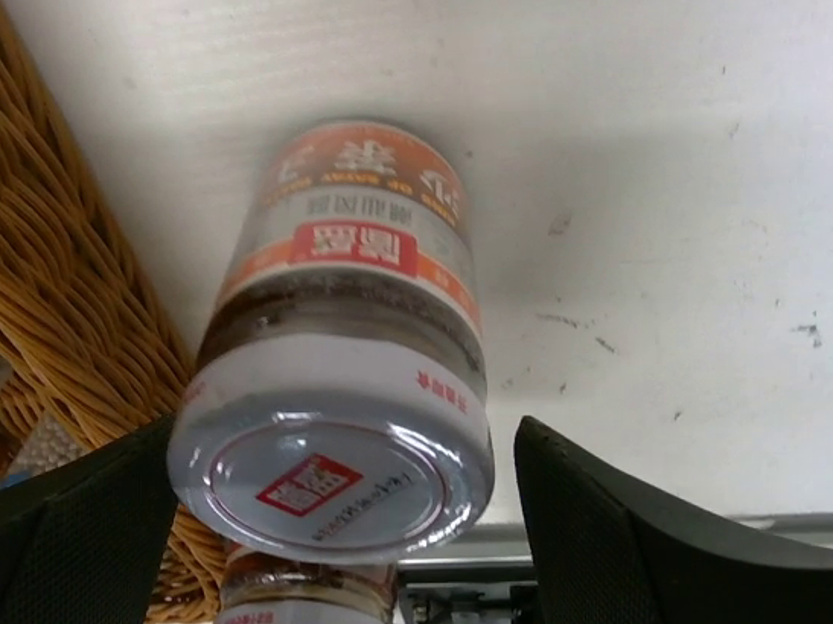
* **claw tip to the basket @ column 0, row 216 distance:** 9.2 cm.
